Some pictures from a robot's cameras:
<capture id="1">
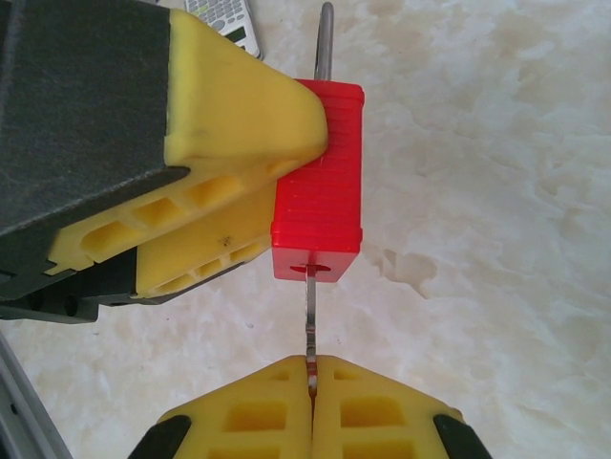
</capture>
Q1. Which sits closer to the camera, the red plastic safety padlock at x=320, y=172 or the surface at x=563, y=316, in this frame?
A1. the red plastic safety padlock at x=320, y=172

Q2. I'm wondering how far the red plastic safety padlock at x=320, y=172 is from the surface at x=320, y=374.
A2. 4.6 centimetres

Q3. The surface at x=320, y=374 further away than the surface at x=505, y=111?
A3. no

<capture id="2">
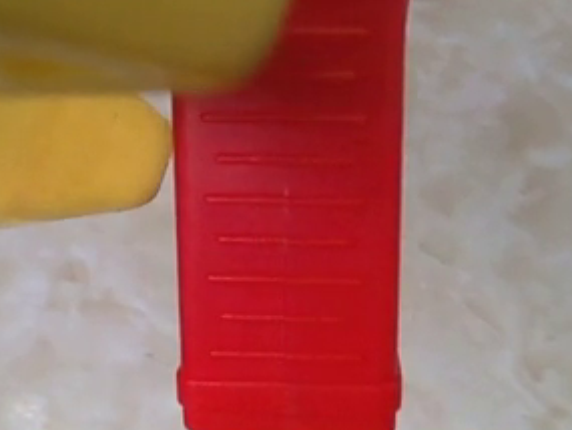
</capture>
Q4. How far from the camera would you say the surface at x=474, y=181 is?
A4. 41.9 centimetres

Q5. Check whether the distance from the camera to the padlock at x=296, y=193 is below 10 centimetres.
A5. yes

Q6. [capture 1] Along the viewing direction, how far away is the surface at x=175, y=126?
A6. 6.7 centimetres

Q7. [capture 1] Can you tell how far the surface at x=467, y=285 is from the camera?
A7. 24.9 centimetres

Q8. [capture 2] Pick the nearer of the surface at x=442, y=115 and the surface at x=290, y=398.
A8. the surface at x=290, y=398

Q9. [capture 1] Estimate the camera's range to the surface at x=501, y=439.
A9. 21.2 centimetres

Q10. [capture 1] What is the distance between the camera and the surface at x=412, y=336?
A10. 24.9 centimetres

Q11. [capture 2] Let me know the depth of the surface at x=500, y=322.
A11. 37.8 centimetres

